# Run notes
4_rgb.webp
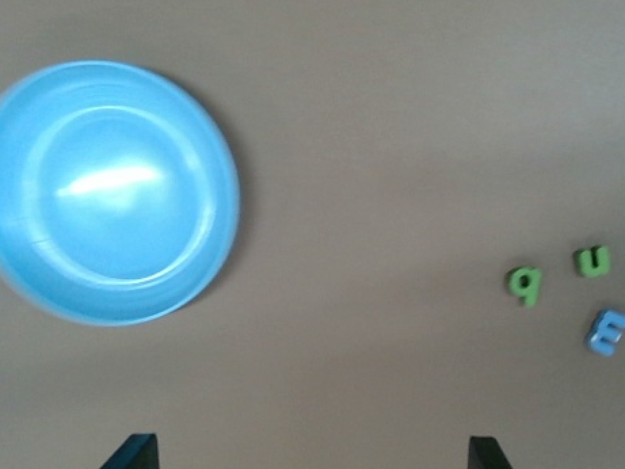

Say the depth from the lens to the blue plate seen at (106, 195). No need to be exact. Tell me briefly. The blue plate seen at (106, 195) sits about 17 inches away.
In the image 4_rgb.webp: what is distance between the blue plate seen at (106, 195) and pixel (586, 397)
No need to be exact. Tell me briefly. About 18 inches apart.
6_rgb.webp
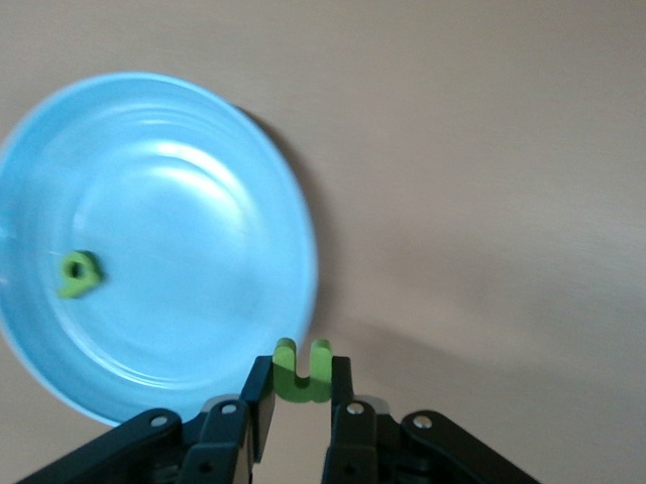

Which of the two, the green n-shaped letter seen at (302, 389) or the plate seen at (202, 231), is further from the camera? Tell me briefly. Farther: the plate
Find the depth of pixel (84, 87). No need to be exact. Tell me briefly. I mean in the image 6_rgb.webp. Roughly 8 inches.
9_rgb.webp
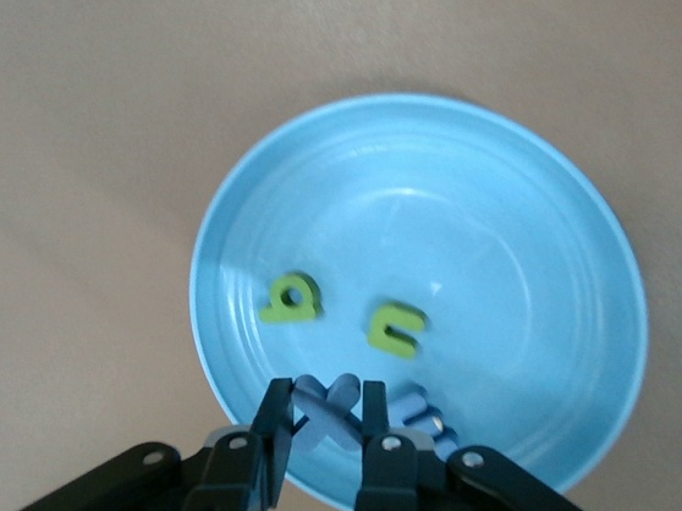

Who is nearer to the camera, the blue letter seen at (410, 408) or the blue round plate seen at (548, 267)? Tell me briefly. The blue round plate, by the look of it.
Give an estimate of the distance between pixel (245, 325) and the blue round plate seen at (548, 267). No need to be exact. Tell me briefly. Approximately 6 inches.
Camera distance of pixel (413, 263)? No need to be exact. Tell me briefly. About 9 inches from the camera.
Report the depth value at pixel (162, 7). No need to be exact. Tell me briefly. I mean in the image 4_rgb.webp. 16 inches.
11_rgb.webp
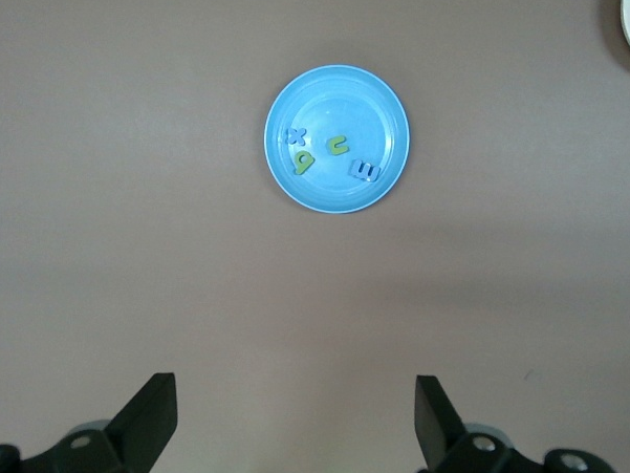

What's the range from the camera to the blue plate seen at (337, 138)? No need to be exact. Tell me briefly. Close to 23 inches.
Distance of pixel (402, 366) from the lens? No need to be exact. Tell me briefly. I'd estimate 25 inches.
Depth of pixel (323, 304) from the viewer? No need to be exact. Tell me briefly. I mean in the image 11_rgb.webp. The depth is 25 inches.
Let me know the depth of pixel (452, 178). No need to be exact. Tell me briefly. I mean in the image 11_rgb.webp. 23 inches.
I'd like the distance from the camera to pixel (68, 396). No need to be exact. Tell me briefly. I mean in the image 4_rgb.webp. I'd estimate 18 inches.
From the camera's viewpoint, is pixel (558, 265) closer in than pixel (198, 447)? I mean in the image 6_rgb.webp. no
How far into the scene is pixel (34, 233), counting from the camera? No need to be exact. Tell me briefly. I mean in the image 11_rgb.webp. It's about 24 inches away.
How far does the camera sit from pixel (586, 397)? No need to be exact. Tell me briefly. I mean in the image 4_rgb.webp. Around 18 inches.
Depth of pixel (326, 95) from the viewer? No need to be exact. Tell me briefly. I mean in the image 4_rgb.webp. Estimated at 17 inches.
